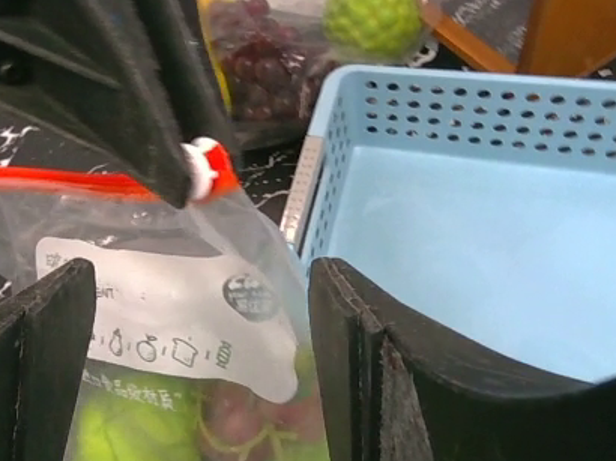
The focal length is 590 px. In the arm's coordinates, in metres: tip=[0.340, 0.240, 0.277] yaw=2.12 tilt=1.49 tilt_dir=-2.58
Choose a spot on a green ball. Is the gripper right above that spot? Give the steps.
Green ball: pixel (137, 458)
Going straight down, the gripper lands at: (248, 358)
Offset right in the picture ≈ -0.069 m
Offset up in the picture ≈ -0.012 m
Picture right, in the arm's axes = (cos(yaw), sin(yaw)) = (cos(2.12), sin(2.12)) = (-0.522, 0.853)
Picture up, in the arm's axes = (-sin(yaw), cos(yaw)) = (-0.853, -0.522)
Move = offset right × picture right + offset up × picture up = -0.069 × (-0.522, 0.853) + (-0.012) × (-0.853, -0.522) = (0.046, -0.053) m
Target = tip + move = (0.340, 0.240) + (0.046, -0.053) = (0.386, 0.187) m
Distance to move = √(0.046² + (-0.053)²) = 0.070 m
Lined up (within 0.02 m)? 0.070 ≥ 0.02, so no
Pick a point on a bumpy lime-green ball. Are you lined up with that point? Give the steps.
Bumpy lime-green ball: pixel (371, 14)
Going straight down, the gripper lands at: (248, 358)
Offset right in the picture ≈ 0.087 m
Offset up in the picture ≈ 0.305 m
Picture right, in the arm's axes = (cos(yaw), sin(yaw)) = (cos(2.12), sin(2.12)) = (-0.522, 0.853)
Picture up, in the arm's axes = (-sin(yaw), cos(yaw)) = (-0.853, -0.522)
Move = offset right × picture right + offset up × picture up = 0.087 × (-0.522, 0.853) + 0.305 × (-0.853, -0.522) = (-0.306, -0.085) m
Target = tip + move = (0.340, 0.240) + (-0.306, -0.085) = (0.034, 0.155) m
Distance to move = √((-0.306)² + (-0.085)²) = 0.318 m
Lined up (within 0.02 m)? 0.318 ≥ 0.02, so no
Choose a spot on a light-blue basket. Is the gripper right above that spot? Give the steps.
Light-blue basket: pixel (531, 210)
Going straight down, the gripper lands at: (248, 358)
Offset right in the picture ≈ 0.175 m
Offset up in the picture ≈ 0.156 m
Picture right, in the arm's axes = (cos(yaw), sin(yaw)) = (cos(2.12), sin(2.12)) = (-0.522, 0.853)
Picture up, in the arm's axes = (-sin(yaw), cos(yaw)) = (-0.853, -0.522)
Move = offset right × picture right + offset up × picture up = 0.175 × (-0.522, 0.853) + 0.156 × (-0.853, -0.522) = (-0.224, 0.068) m
Target = tip + move = (0.340, 0.240) + (-0.224, 0.068) = (0.116, 0.308) m
Distance to move = √((-0.224)² + 0.068²) = 0.234 m
Lined up (within 0.02 m)? 0.234 ≥ 0.02, so no
